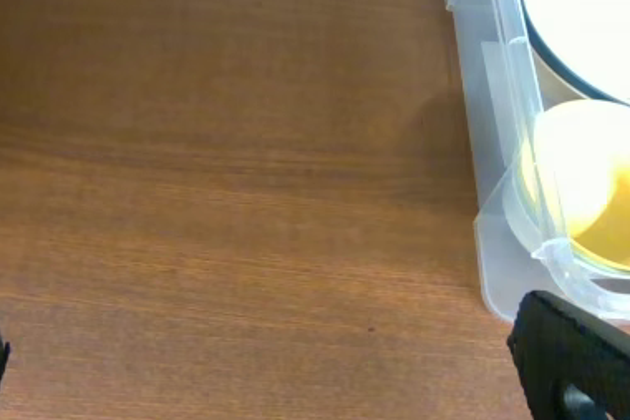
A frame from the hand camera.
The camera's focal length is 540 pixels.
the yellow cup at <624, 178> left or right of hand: Right
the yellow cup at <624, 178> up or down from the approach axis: Down
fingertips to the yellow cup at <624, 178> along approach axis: 25.3 centimeters
